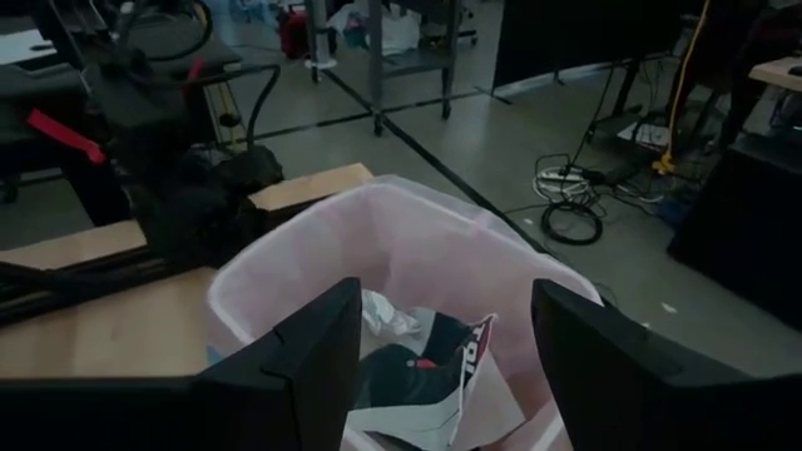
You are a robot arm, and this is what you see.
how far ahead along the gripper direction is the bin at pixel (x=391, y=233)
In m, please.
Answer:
0.215 meters
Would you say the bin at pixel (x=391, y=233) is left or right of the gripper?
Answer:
left
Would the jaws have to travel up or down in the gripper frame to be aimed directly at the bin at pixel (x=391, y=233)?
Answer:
down
